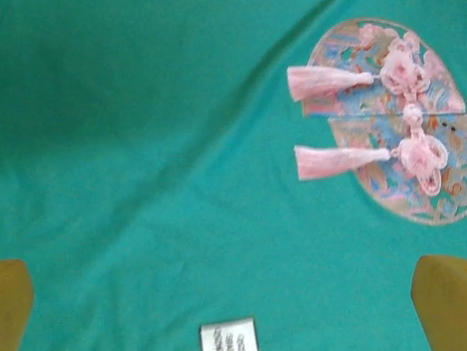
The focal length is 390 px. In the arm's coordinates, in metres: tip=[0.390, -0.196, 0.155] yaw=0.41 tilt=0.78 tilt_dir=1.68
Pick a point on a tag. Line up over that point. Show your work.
Tag: at (229, 345)
Going straight down, the gripper lands at: (154, 262)
Gap right in the image: about 0.044 m
Gap up in the image: about -0.047 m
Image right, in the arm's axes = (cos(yaw), sin(yaw)) = (cos(0.41), sin(0.41)) = (0.917, 0.399)
Image up, in the arm's axes = (-sin(yaw), cos(yaw)) = (-0.399, 0.917)
Move = gap right * image right + gap up * image up = 0.044 * (0.917, 0.399) + (-0.047) * (-0.399, 0.917) = (0.059, -0.026) m
Goal = tip + move = (0.390, -0.196) + (0.059, -0.026) = (0.449, -0.222) m
Length of the move = sqrt(0.059^2 + (-0.026)^2) = 0.064 m
Already lined up (within 0.02 m)? 0.064 >= 0.02, so no
